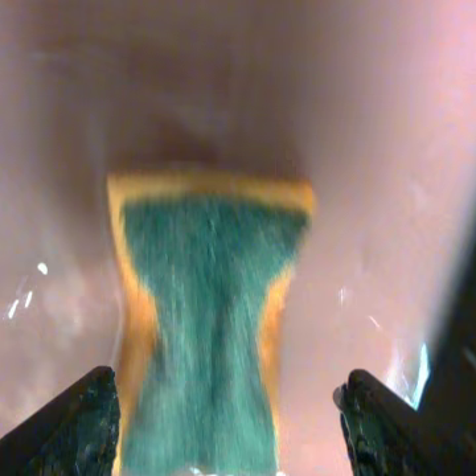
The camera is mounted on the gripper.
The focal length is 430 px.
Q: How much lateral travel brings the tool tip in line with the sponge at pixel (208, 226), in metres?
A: 0.005 left
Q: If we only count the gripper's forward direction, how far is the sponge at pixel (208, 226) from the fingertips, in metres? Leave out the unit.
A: 0.027
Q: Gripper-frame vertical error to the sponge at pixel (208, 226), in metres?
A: 0.028 up
